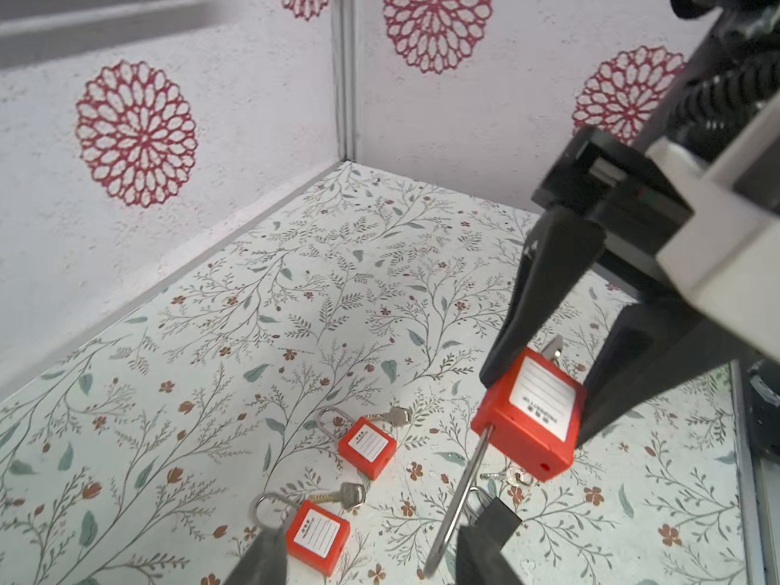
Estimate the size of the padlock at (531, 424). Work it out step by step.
Actual size: about 4.7 cm
Edge pixels: (507, 456), (569, 376)
Apparent size = sqrt((569 - 507)^2 + (456 - 376)^2) = 101 px
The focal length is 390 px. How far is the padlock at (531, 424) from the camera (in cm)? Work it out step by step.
Distance = focal length * actual size / apparent size = 390 * 4.7 / 101 = 18.1 cm
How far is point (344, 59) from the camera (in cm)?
79.9
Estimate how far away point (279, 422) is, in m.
0.42
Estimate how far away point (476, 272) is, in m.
0.61
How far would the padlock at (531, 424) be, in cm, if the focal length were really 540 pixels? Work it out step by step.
Distance = focal length * actual size / apparent size = 540 * 4.7 / 101 = 25.1 cm
